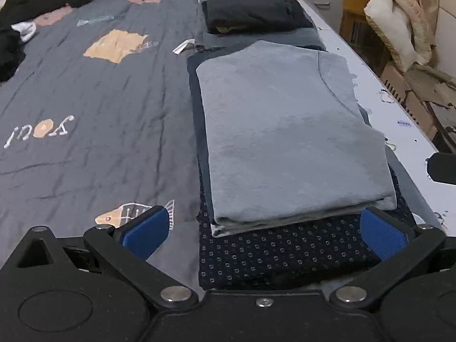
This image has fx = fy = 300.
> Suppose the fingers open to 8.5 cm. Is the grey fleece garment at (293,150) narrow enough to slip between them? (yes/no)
No
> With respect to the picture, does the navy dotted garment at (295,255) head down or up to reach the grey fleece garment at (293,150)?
Up
